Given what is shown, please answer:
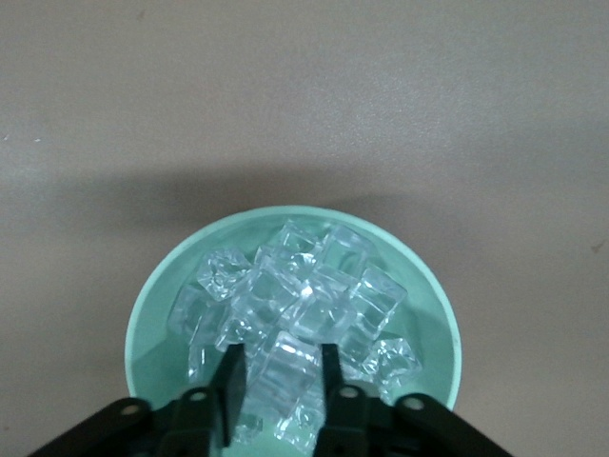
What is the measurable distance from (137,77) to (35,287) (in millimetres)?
125

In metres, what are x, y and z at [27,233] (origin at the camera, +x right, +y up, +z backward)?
(-0.147, -0.002, -0.192)

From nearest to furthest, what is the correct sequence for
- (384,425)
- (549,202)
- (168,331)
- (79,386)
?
1. (384,425)
2. (168,331)
3. (549,202)
4. (79,386)

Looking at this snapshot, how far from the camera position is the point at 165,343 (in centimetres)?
16.6

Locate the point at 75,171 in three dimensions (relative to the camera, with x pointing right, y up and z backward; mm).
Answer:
(-117, 29, -185)

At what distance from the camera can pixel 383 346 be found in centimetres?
17.4

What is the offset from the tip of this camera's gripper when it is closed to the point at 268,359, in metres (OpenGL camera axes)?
(-0.007, -0.001, -0.009)

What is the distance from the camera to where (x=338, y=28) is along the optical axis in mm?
171

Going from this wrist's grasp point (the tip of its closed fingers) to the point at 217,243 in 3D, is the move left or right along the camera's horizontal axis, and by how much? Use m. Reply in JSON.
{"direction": "left", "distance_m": 0.027}

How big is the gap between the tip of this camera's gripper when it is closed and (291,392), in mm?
21

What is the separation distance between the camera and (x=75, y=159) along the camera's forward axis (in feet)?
0.603

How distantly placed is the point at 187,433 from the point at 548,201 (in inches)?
7.58

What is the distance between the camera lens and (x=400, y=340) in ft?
0.562

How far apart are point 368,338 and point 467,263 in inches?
2.69

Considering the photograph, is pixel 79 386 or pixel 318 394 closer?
pixel 318 394

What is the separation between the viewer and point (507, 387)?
20.9 centimetres

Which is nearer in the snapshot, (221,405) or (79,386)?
(221,405)

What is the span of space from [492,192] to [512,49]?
0.068m

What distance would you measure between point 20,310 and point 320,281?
16.8cm

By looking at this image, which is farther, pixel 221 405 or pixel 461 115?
pixel 461 115

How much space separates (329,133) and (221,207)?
0.066m

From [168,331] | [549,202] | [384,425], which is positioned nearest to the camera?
[384,425]

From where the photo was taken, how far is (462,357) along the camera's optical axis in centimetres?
20.5

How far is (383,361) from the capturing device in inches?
6.87

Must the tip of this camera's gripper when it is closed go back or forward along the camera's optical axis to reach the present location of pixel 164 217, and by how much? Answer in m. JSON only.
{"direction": "forward", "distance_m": 0.026}

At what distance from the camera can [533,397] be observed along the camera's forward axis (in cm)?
21.0

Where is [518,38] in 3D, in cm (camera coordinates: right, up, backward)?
(10.0, 9.0, -17.2)
